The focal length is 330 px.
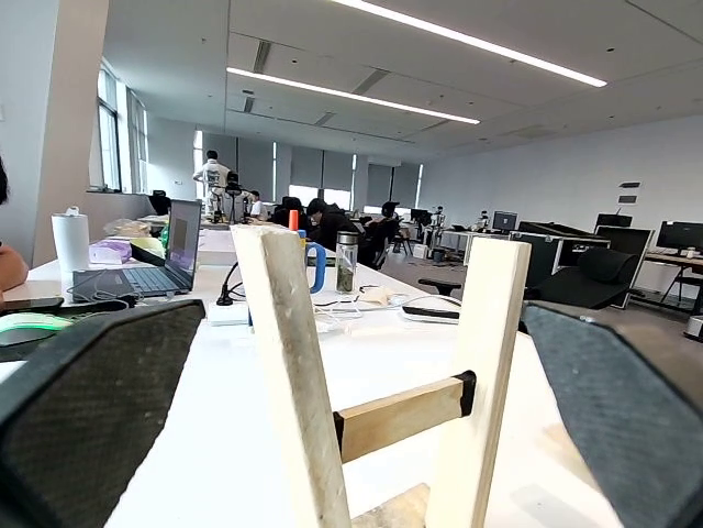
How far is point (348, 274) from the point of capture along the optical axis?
991 mm

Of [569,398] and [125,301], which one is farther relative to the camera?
[125,301]

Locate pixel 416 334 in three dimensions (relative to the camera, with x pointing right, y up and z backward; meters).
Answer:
(0.121, -0.097, -0.694)

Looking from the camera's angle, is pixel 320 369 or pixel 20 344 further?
pixel 20 344

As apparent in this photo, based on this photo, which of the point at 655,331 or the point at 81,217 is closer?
the point at 655,331

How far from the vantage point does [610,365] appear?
0.060 meters

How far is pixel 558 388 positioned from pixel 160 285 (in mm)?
1000

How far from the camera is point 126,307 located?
2.382 feet

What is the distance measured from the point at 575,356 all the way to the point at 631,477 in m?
0.022

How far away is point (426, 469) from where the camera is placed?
0.328 metres

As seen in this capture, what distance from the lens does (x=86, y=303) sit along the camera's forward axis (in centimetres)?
72.5

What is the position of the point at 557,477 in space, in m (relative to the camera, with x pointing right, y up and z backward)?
(0.196, -0.187, -0.329)

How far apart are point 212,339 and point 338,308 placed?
0.324 m

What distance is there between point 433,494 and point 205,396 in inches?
12.10

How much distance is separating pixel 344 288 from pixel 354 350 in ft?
1.384

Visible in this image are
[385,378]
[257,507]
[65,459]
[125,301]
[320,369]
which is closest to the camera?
[65,459]

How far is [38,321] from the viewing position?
55.1 centimetres

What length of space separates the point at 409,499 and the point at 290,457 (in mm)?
171

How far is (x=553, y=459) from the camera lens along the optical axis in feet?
1.166

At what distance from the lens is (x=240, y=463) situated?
31.8 cm

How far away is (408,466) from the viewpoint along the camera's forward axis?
1.081 ft

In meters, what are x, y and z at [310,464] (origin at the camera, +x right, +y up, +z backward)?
(-0.021, -0.074, -0.141)

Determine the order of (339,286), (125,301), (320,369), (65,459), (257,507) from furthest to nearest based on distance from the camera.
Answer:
(339,286) → (125,301) → (257,507) → (320,369) → (65,459)
